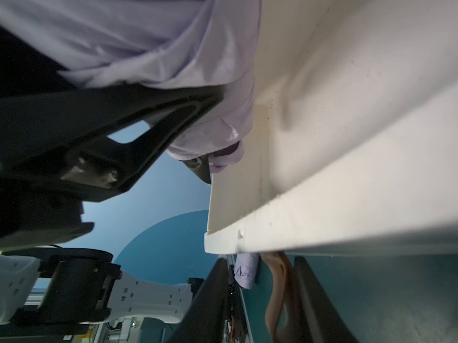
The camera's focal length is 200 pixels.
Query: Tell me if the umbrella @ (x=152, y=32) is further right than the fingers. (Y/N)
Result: N
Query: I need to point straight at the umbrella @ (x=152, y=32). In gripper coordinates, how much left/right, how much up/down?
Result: 0.031 metres to the left / 0.092 metres up
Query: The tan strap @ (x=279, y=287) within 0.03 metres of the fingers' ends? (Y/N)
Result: Y
